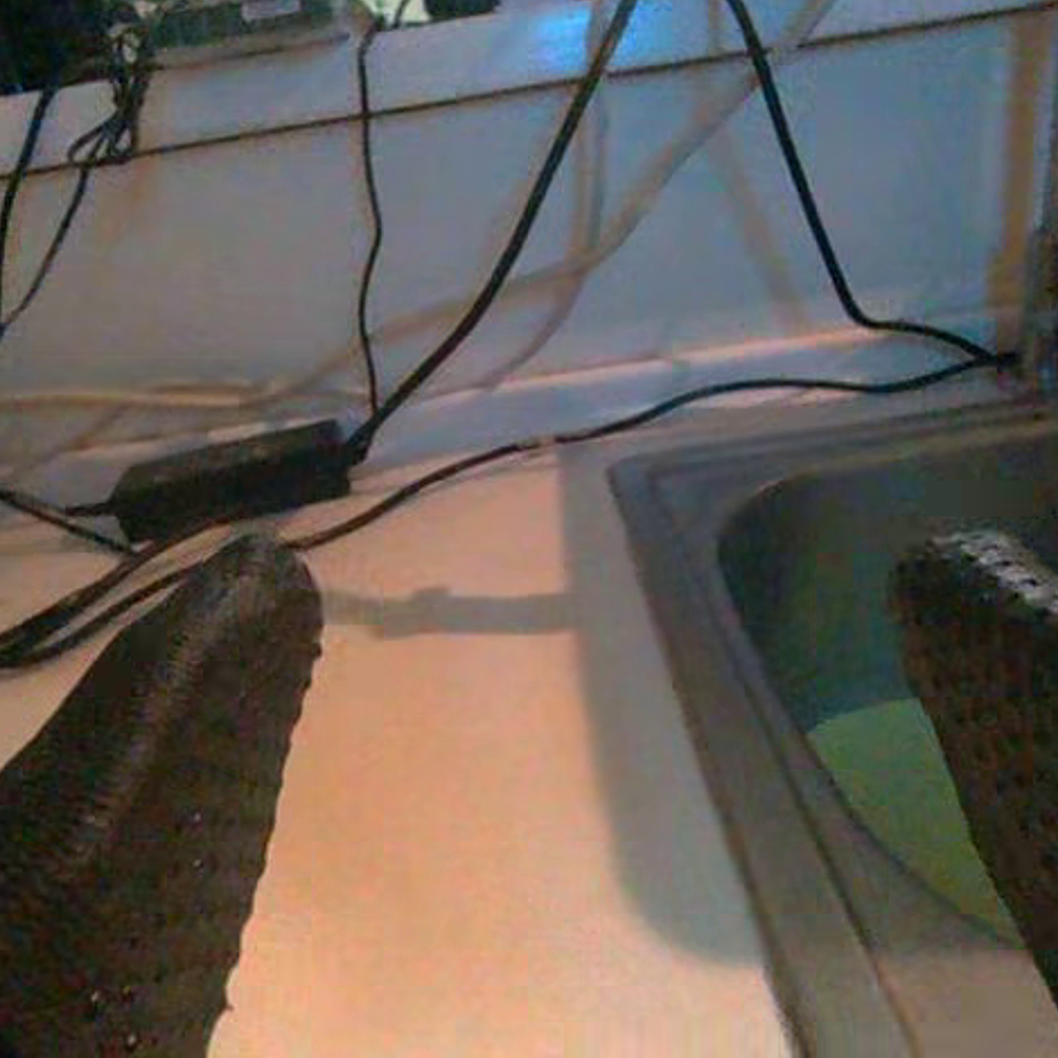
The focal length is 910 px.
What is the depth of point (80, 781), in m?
0.063
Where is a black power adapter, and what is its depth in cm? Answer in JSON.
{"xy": [228, 474], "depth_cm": 50.9}
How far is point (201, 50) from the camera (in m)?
0.437
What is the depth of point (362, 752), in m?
0.315
